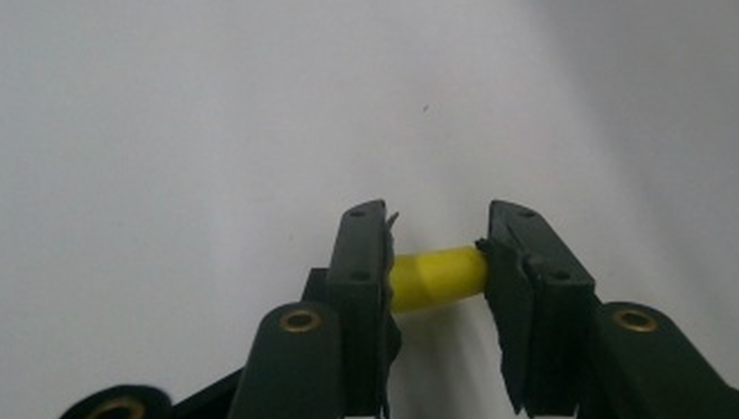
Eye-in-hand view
Input: Is the gap between the camera and the spot at pixel (x=323, y=19) smaller than 240 millimetres?
(A) Yes
(B) No
Output: A
Input: From where the camera stands, is the spot at pixel (x=12, y=269) or the spot at pixel (x=417, y=64) closer?
(A) the spot at pixel (x=417, y=64)
(B) the spot at pixel (x=12, y=269)
Output: B
Input: Which of the spot at pixel (x=118, y=332) and the spot at pixel (x=201, y=125) is the camera farther from?
(A) the spot at pixel (x=201, y=125)
(B) the spot at pixel (x=118, y=332)
Output: A
Input: distance camera the spot at pixel (x=183, y=118)
(A) 292 millimetres
(B) 148 millimetres
Output: B
Input: If I'm looking through this camera, how far away is the spot at pixel (x=469, y=95)?
(A) 71 millimetres
(B) 148 millimetres
Output: B
Input: Now find how far the spot at pixel (x=201, y=125) is from the spot at pixel (x=469, y=95).
(A) 151 millimetres
(B) 81 millimetres
Output: B
